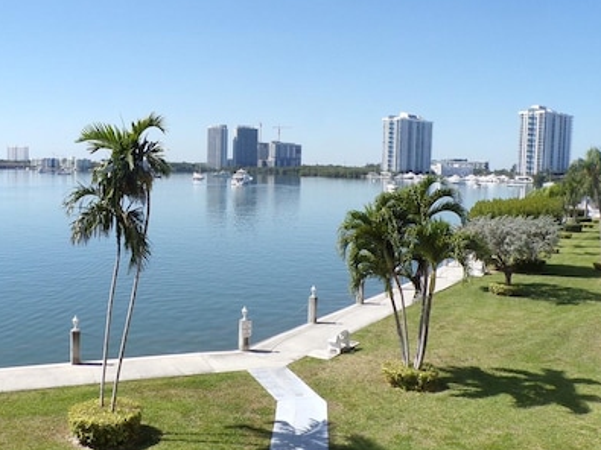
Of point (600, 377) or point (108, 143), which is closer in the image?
point (108, 143)

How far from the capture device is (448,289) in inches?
1238

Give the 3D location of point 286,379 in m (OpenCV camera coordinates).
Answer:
(-0.40, 4.16, 16.31)

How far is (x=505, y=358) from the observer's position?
19.4 meters

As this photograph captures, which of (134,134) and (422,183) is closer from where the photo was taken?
(134,134)

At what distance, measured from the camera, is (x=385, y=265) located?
640 inches

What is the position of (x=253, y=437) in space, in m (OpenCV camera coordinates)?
(-0.97, 4.28, 12.21)

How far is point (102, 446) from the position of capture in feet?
36.3

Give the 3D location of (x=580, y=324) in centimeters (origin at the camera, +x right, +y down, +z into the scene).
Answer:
(1058, 376, 2368)

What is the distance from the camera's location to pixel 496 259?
3242 cm

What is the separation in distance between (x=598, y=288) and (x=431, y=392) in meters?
19.5

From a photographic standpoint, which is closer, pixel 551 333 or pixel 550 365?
pixel 550 365

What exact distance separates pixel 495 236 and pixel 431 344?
38.2 ft

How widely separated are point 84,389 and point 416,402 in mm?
8188

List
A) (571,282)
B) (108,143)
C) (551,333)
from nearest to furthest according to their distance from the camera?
(108,143), (551,333), (571,282)

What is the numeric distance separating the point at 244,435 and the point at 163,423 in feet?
5.86

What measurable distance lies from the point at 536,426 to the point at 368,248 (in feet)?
18.5

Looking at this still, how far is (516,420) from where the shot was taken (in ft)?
44.9

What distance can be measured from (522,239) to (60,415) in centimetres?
2411

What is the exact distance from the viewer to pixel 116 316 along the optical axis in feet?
93.2

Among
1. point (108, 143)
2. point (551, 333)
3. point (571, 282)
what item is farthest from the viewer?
point (571, 282)

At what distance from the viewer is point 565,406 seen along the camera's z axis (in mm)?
14725

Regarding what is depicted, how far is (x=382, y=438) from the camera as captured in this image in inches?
489
